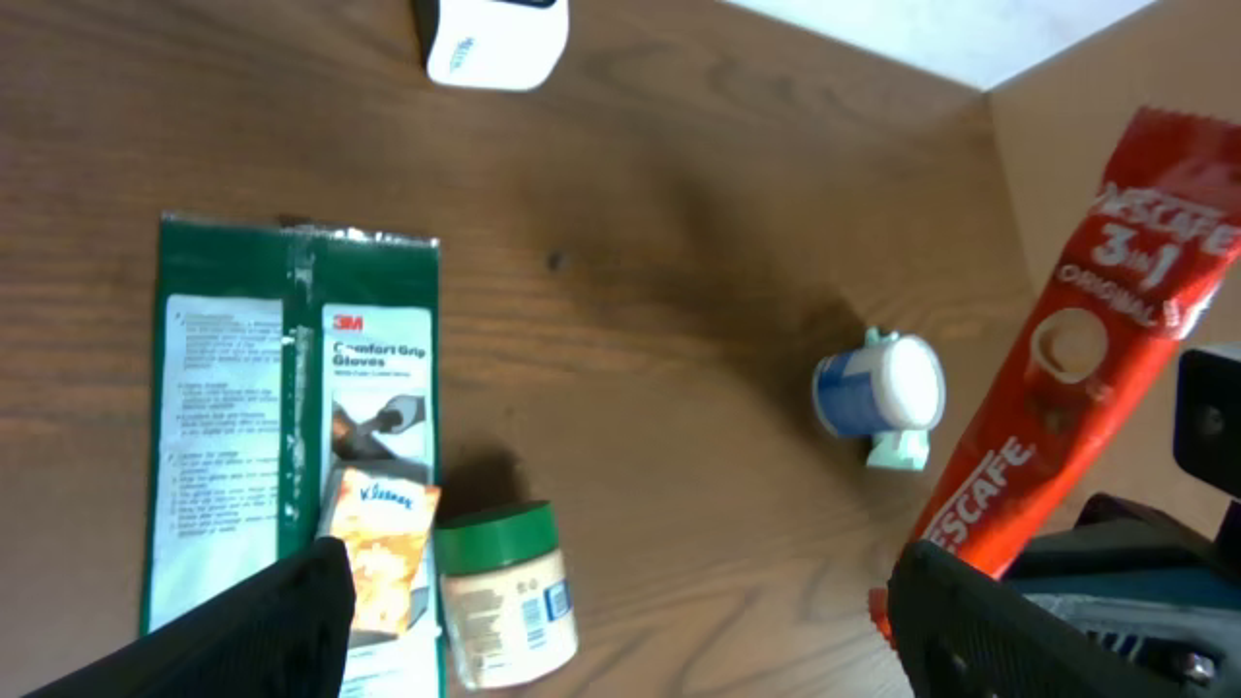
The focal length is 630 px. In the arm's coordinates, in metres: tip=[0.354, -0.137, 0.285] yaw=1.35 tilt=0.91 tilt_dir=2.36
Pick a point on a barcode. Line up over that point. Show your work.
Barcode: at (532, 609)
Going straight down, the gripper lands at: (306, 536)
Error right in the image ≈ 0.099 m
Error up in the image ≈ -0.034 m
Image right, in the arm's axes = (cos(yaw), sin(yaw)) = (cos(1.35), sin(1.35)) = (0.219, 0.976)
Image up, in the arm's axes = (-sin(yaw), cos(yaw)) = (-0.976, 0.219)
Move = error right × image right + error up × image up = 0.099 × (0.219, 0.976) + (-0.034) × (-0.976, 0.219) = (0.055, 0.089) m
Goal = tip + move = (0.354, -0.137) + (0.055, 0.089) = (0.409, -0.048) m
Length of the move = √(0.055² + 0.089²) = 0.105 m
Already lined up (within 0.02 m)? 0.105 ≥ 0.02, so no
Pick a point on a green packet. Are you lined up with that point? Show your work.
Green packet: at (295, 390)
Going straight down, the gripper lands at: (306, 536)
Error right in the image ≈ -0.018 m
Error up in the image ≈ 0.074 m
Image right, in the arm's axes = (cos(yaw), sin(yaw)) = (cos(1.35), sin(1.35)) = (0.219, 0.976)
Image up, in the arm's axes = (-sin(yaw), cos(yaw)) = (-0.976, 0.219)
Move = error right × image right + error up × image up = -0.018 × (0.219, 0.976) + 0.074 × (-0.976, 0.219) = (-0.076, -0.001) m
Goal = tip + move = (0.354, -0.137) + (-0.076, -0.001) = (0.278, -0.138) m
Length of the move = √((-0.076)² + (-0.001)²) = 0.076 m
Lined up (within 0.02 m)? 0.076 ≥ 0.02, so no
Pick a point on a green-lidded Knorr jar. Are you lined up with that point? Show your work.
Green-lidded Knorr jar: at (497, 543)
Going straight down, the gripper lands at: (306, 536)
Error right in the image ≈ 0.080 m
Error up in the image ≈ -0.001 m
Image right, in the arm's axes = (cos(yaw), sin(yaw)) = (cos(1.35), sin(1.35)) = (0.219, 0.976)
Image up, in the arm's axes = (-sin(yaw), cos(yaw)) = (-0.976, 0.219)
Move = error right × image right + error up × image up = 0.080 × (0.219, 0.976) + (-0.001) × (-0.976, 0.219) = (0.018, 0.078) m
Goal = tip + move = (0.354, -0.137) + (0.018, 0.078) = (0.372, -0.059) m
Length of the move = √(0.018² + 0.078²) = 0.080 m
Lined up (within 0.02 m)? 0.080 ≥ 0.02, so no
